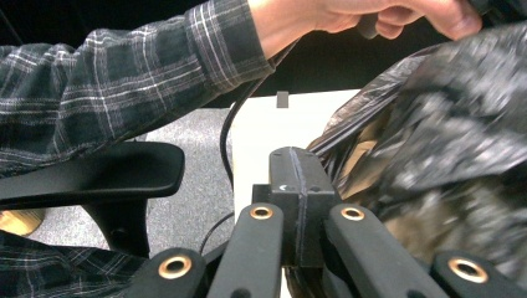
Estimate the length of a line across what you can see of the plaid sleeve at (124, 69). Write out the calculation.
Physical size ≈ 9.7 cm
Edge pixels: (116, 31), (139, 133)
Size in the image = √((139 - 116)² + (133 - 31)²) = 105 px
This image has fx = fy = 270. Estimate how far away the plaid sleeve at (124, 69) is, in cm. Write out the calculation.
Distance from the camera = focal length · physical size / size in the image = 270 · 9.7 / 105 = 24.9 cm
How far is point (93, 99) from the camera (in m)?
0.247
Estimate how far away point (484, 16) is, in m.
0.168
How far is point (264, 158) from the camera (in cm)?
35.8
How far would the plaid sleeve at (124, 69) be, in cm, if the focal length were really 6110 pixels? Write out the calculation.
Distance from the camera = focal length · physical size / size in the image = 6110 · 9.7 / 105 = 564.4 cm
